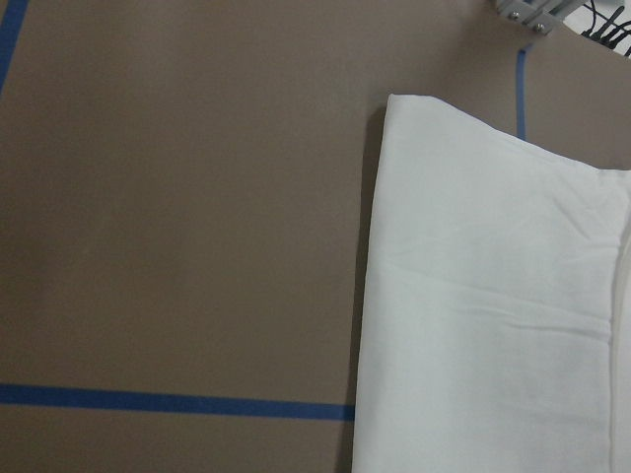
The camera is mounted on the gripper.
Tell me if the spot at (x=591, y=212) is nearer to the camera than 1m. True or false?
true

Tell me the distance from the viewpoint to the spot at (x=428, y=391).
It's 0.317m away.

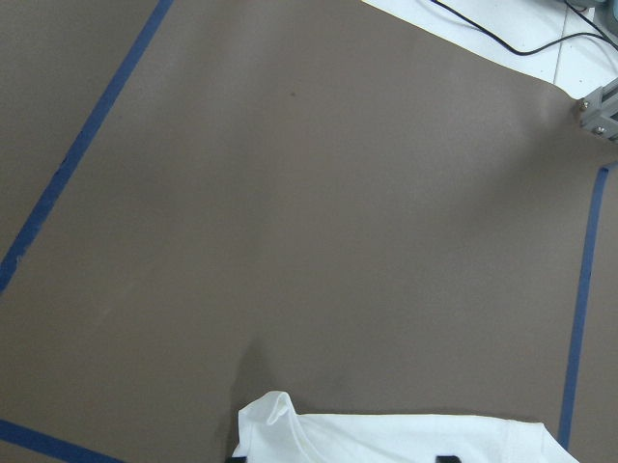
Tell me if the spot at (x=397, y=40) is nearer to the camera than 0.3m. True or false?
false

Tell me the distance from the viewpoint to the spot at (x=352, y=72).
It's 0.374m away.

